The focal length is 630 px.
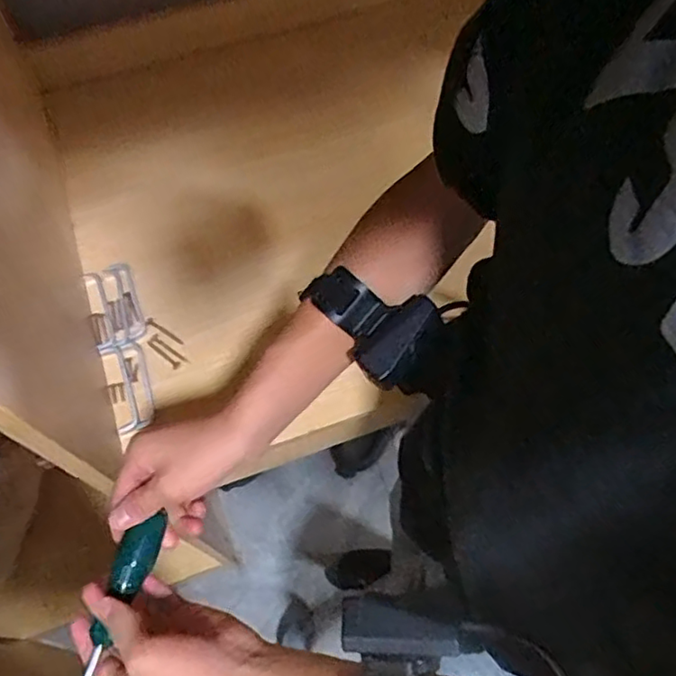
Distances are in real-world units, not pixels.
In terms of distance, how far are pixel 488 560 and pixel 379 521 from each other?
0.922 metres

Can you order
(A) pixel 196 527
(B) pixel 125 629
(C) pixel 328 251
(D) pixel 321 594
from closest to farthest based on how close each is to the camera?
(B) pixel 125 629 → (A) pixel 196 527 → (C) pixel 328 251 → (D) pixel 321 594

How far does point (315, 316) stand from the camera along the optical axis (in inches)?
17.86

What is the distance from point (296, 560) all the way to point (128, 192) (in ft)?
2.621

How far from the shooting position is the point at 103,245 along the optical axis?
2.373 ft

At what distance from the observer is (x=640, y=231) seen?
8.67 inches

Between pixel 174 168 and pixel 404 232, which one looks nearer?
pixel 404 232

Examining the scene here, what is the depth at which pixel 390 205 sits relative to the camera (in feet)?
1.528

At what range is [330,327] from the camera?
455 millimetres

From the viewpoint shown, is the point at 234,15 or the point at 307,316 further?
the point at 234,15

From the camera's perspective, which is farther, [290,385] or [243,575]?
[243,575]

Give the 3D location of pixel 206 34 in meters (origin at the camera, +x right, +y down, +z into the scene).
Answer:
(-0.170, -0.393, 0.812)

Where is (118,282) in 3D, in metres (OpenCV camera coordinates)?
(-0.246, -0.062, 0.702)

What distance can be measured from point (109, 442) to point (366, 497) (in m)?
0.750

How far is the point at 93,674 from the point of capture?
1.433 ft

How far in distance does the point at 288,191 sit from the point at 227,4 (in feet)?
0.863

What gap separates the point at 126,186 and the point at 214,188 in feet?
0.343

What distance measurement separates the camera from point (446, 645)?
0.352 meters

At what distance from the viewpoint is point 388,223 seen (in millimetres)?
460

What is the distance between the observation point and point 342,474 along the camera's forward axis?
1310 millimetres

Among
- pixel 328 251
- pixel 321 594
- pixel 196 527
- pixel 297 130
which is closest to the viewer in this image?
pixel 196 527

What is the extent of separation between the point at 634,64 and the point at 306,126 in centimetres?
62.5

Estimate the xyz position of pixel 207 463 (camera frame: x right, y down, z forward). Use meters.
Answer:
(-0.092, 0.088, 0.441)
